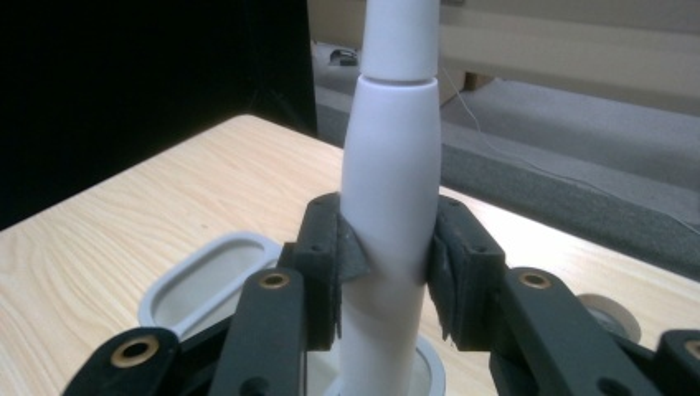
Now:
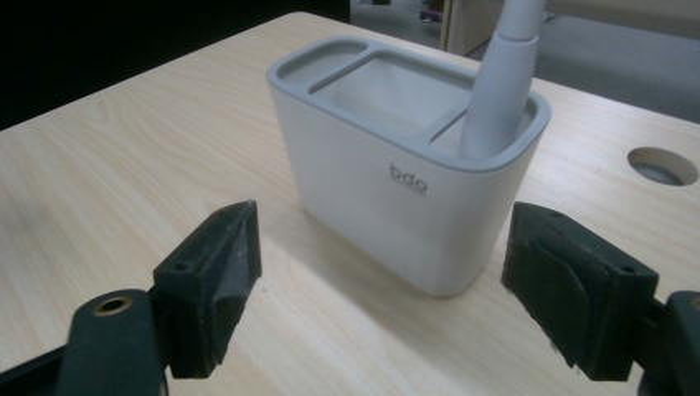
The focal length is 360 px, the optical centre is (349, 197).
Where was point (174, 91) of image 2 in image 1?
[97, 224]
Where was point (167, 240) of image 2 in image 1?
out of view
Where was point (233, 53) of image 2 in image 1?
[170, 170]
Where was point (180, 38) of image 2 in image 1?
[136, 124]
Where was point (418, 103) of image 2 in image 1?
hidden
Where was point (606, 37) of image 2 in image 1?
[560, 93]
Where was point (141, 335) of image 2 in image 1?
on the gripper
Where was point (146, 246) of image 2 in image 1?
out of view
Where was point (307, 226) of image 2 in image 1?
out of view
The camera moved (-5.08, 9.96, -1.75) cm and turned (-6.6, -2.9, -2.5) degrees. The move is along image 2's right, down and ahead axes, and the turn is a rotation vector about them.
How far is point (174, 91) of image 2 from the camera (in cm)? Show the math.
Match in image 1: (97, 224)
Lens distortion: small
Without the rotation = (97, 224) rotated by (6.6, 2.9, 2.5) degrees = (123, 172)
Shift in y = 172 - 91 = 81 px
Pixels from centre = 172 - 197 = -25 px
Depth = (focal length * move down - pixels from centre * move ahead) / shift = (360 * 9.96 - (-25) * (-1.75)) / 81 = (3585.6 - 43.75) / 81 = 3541.85 / 81 = 43.7 cm
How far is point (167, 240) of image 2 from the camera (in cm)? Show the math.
Match in image 1: out of view, so can't triangulate
Depth: about 27.3 cm
